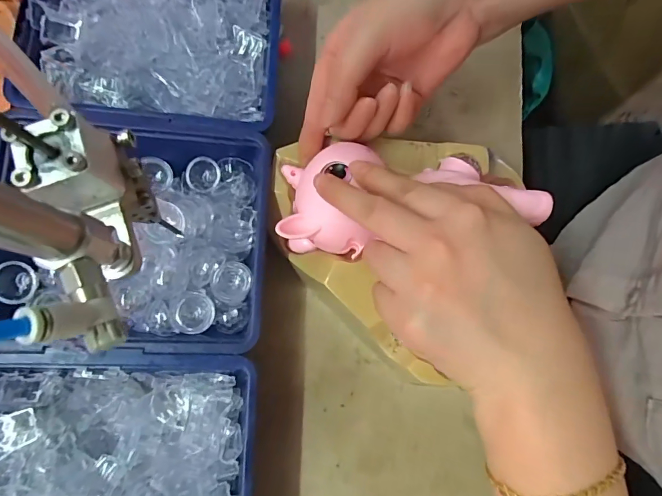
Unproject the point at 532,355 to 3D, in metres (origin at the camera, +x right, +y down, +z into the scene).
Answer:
(0.085, 0.046, 0.173)

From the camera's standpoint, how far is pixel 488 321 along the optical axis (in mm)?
176

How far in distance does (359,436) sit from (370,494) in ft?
0.123

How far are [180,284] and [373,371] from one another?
148 millimetres

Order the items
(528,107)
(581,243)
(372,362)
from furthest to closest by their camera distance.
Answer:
(528,107) > (581,243) > (372,362)

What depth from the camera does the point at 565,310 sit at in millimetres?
179

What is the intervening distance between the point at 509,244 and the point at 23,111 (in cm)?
29.0

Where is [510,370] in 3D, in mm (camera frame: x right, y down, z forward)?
(76, 52, 174)

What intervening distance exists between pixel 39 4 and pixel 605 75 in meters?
0.818

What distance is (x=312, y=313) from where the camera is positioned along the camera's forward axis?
1.000 ft

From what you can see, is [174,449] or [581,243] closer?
[174,449]

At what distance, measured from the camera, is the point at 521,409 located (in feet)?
0.568

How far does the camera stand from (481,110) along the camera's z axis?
0.342 meters

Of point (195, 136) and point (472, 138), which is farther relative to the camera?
point (472, 138)

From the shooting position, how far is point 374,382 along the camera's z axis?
29.5 cm

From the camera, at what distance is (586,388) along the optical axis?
169mm

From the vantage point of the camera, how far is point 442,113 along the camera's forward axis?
344 millimetres

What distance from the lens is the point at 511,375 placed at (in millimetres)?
174

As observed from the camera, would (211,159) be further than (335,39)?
Yes

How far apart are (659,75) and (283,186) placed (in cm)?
72.2

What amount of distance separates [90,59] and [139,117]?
0.054 meters

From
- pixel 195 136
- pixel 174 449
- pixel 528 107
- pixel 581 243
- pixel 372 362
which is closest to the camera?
pixel 174 449

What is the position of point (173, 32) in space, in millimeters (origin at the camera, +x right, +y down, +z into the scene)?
(-106, -145, 276)
